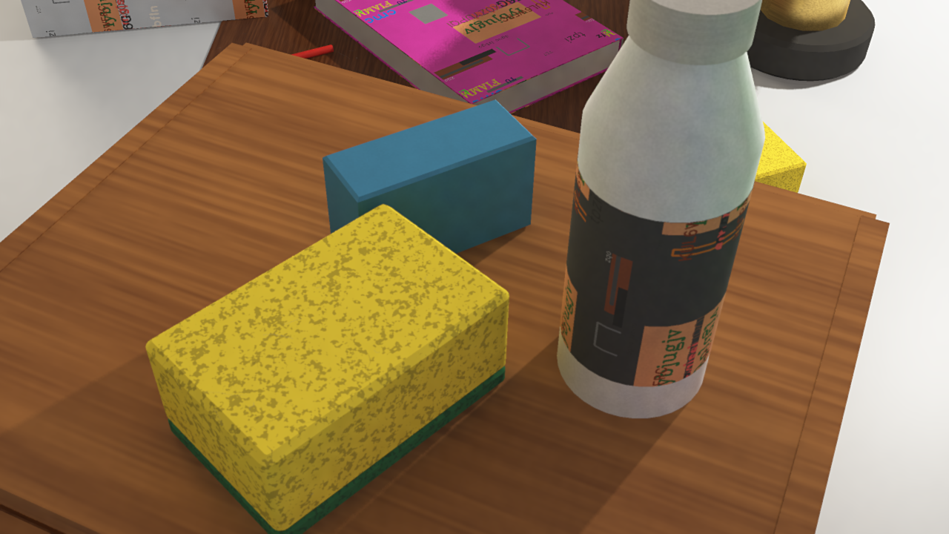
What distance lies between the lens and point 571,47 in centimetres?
86.3

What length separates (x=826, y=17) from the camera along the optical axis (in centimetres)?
86.8

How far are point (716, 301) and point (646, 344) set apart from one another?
23 mm

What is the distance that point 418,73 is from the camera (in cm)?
85.4

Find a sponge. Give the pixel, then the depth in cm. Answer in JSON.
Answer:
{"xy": [331, 366], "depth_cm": 27.6}

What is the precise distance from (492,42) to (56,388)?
1.998 ft

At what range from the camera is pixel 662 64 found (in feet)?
0.795

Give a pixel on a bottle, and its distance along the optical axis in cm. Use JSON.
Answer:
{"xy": [660, 205], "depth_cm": 25.7}

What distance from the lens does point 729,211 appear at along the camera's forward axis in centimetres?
26.3

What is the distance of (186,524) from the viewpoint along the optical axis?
11.26 inches

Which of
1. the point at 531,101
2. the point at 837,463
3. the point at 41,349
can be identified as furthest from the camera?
the point at 531,101

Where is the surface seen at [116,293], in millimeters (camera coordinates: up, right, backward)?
(-9, -120, -350)

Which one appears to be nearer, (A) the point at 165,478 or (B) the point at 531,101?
(A) the point at 165,478

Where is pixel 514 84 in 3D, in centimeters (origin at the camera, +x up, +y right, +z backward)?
(14.4, 3.2, -82.3)

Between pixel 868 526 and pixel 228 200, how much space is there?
395 millimetres

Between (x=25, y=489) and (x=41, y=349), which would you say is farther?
(x=41, y=349)

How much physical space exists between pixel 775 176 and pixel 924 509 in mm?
258

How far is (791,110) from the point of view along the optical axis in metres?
0.853

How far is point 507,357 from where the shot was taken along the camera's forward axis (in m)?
0.331
